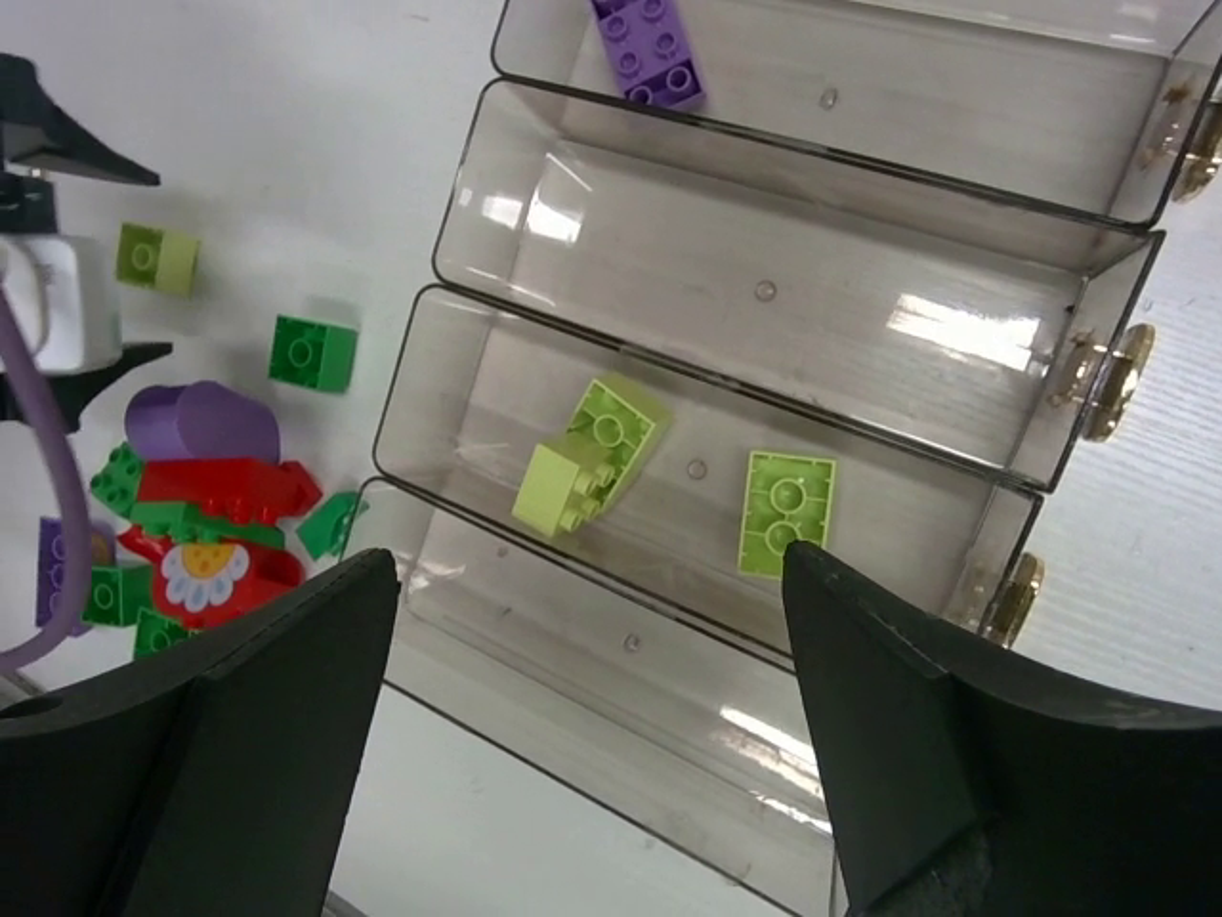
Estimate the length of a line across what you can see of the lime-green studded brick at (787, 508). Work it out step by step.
Actual size ≈ 4.5 cm
Endpoints: (779, 575), (794, 457)
Size in pixels = √((794 − 779)² + (575 − 457)²) = 119 px
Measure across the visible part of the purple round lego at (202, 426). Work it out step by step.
Actual size ≈ 3.5 cm
Endpoints: (201, 457), (204, 381)
Size in pixels = √((204 − 201)² + (457 − 381)²) = 76 px
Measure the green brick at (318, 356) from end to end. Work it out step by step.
Actual size ≈ 3.8 cm
Endpoints: (273, 348), (354, 363)
Size in pixels = √((354 − 273)² + (363 − 348)²) = 82 px
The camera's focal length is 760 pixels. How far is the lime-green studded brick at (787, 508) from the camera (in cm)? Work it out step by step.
Depth = focal length × actual size ÷ size in pixels = 760 × 4.5 ÷ 119 = 28.7 cm
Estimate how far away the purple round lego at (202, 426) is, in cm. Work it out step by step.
Depth = focal length × actual size ÷ size in pixels = 760 × 3.5 ÷ 76 = 35.0 cm
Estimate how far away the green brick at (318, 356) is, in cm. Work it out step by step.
Depth = focal length × actual size ÷ size in pixels = 760 × 3.8 ÷ 82 = 35.2 cm
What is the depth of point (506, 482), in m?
0.35
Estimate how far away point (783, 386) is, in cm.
30.6
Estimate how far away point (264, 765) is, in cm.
9.3
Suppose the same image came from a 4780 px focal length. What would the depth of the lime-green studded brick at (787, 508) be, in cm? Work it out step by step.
Depth = focal length × actual size ÷ size in pixels = 4780 × 4.5 ÷ 119 = 180.8 cm
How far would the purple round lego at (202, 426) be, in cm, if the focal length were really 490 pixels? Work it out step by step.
Depth = focal length × actual size ÷ size in pixels = 490 × 3.5 ÷ 76 = 22.6 cm
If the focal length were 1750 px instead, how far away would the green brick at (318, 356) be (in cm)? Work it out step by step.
Depth = focal length × actual size ÷ size in pixels = 1750 × 3.8 ÷ 82 = 81.1 cm
